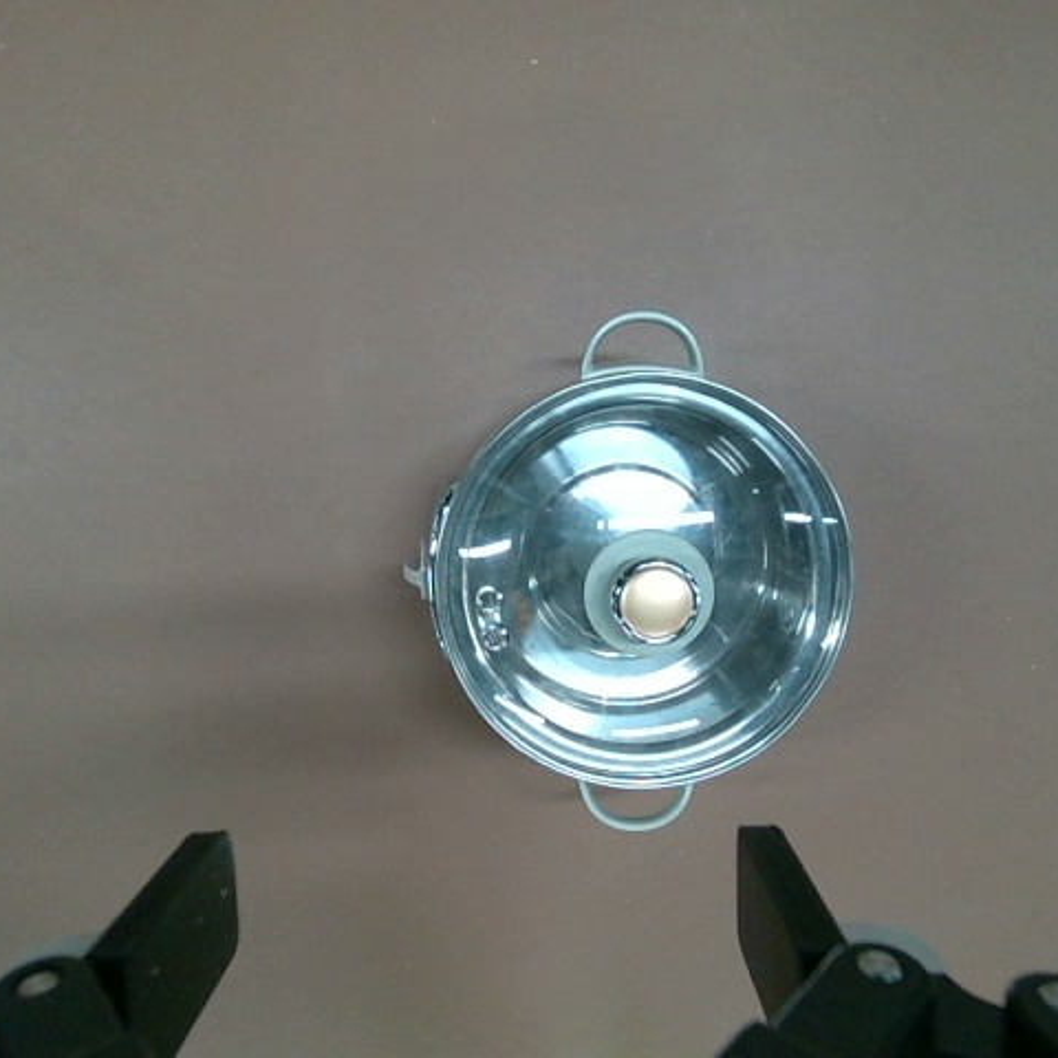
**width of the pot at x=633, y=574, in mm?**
242

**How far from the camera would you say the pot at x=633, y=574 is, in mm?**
447

